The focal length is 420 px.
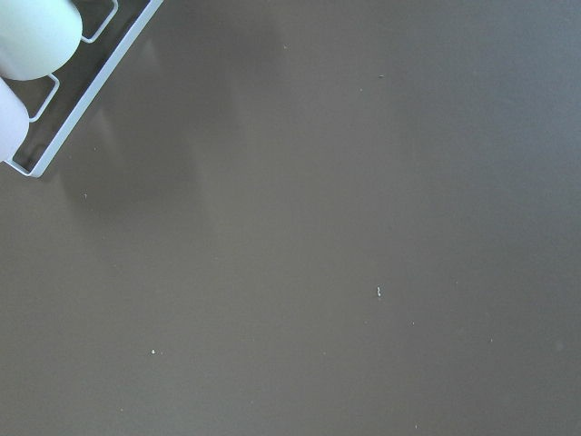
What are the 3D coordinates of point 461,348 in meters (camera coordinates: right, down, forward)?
(0.150, 0.112, 0.371)

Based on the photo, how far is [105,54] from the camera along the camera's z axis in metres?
0.38

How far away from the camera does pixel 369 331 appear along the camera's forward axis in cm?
37.3

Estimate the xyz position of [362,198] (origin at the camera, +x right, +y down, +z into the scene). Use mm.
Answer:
(64, -20, 375)

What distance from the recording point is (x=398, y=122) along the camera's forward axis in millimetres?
376

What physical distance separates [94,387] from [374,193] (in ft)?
0.99

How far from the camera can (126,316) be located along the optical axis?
1.235ft

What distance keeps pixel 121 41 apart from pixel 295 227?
229 millimetres

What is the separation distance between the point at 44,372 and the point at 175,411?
4.83 inches

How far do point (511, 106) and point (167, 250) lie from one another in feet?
1.09

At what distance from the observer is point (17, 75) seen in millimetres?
297

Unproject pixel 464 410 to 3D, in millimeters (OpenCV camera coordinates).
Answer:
(152, 166, 370)

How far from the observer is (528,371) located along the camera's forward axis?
369 mm

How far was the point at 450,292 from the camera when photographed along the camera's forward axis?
37.2cm

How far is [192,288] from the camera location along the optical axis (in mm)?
376

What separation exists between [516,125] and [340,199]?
0.17m

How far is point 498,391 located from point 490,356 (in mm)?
32

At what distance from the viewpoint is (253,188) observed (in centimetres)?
37.7
